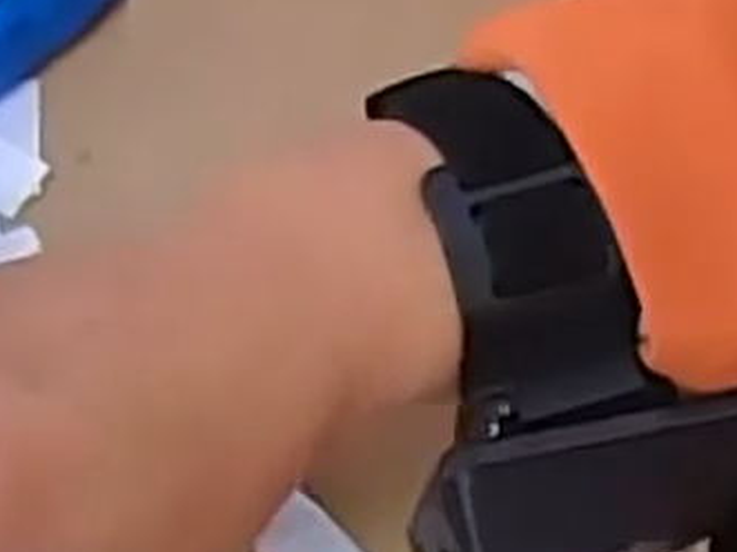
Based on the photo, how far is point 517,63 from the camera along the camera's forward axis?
33.8cm

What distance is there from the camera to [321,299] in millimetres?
307

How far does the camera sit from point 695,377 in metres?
0.332

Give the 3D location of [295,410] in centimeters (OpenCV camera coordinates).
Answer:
(-1.3, 2.3, 30.0)

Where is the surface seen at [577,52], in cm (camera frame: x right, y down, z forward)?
(4.0, -4.3, 33.6)

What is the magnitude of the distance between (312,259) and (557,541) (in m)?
0.067

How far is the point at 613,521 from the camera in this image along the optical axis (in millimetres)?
319

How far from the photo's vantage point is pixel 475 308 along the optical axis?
0.312m

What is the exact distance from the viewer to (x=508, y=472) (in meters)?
0.312

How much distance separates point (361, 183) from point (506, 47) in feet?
0.141

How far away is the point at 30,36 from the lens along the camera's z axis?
425mm

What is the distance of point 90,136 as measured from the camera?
0.422m

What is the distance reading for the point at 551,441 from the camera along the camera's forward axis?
319 mm

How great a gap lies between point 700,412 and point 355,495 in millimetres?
76

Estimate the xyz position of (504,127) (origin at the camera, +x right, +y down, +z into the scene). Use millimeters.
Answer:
(25, -27, 327)
